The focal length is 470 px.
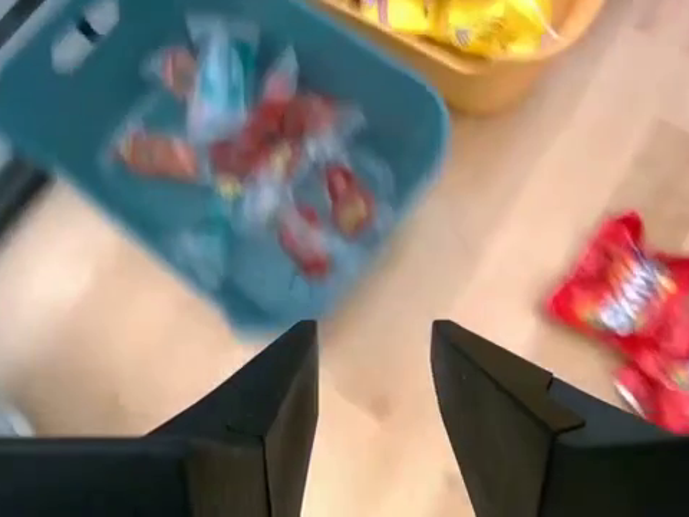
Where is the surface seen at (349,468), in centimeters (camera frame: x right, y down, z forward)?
(0.3, 11.3, 24.8)

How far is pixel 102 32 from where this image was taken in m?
0.254

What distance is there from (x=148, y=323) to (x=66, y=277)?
6.1cm

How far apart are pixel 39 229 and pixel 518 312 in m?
0.296

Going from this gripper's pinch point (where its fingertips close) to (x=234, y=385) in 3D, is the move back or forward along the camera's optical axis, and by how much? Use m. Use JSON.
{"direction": "back", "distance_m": 0.037}

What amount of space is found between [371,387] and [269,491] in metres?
0.201

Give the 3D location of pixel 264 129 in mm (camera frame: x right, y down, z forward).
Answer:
(-46, -75, 270)

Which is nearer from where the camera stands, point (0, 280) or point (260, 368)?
point (260, 368)

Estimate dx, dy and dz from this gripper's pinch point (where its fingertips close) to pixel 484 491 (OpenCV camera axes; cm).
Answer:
(1.5, 2.0, -3.0)

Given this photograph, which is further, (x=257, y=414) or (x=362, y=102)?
(x=362, y=102)

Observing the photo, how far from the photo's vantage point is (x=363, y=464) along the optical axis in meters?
0.248

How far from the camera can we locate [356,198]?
10.79 inches

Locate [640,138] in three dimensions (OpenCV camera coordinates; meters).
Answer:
(0.185, -0.075, 0.290)

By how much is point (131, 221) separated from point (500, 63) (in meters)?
0.210

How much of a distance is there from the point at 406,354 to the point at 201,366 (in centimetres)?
11.7

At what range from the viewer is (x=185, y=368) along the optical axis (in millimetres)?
263

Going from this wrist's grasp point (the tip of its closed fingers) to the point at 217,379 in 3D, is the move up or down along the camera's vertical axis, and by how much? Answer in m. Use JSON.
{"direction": "down", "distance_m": 0.049}

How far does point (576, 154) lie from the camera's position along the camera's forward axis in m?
0.289

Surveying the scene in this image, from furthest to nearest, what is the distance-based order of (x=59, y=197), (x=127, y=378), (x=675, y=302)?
(x=59, y=197) > (x=127, y=378) > (x=675, y=302)

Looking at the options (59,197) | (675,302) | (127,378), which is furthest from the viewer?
(59,197)

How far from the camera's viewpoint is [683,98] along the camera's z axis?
0.296 meters

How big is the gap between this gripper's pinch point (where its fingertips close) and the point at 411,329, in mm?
160

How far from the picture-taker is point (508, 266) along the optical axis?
273mm

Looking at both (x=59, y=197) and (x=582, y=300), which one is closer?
(x=582, y=300)

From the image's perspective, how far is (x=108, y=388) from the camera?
0.262 meters

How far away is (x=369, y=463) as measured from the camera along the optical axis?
0.248 metres

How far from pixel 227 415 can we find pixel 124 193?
25.3cm
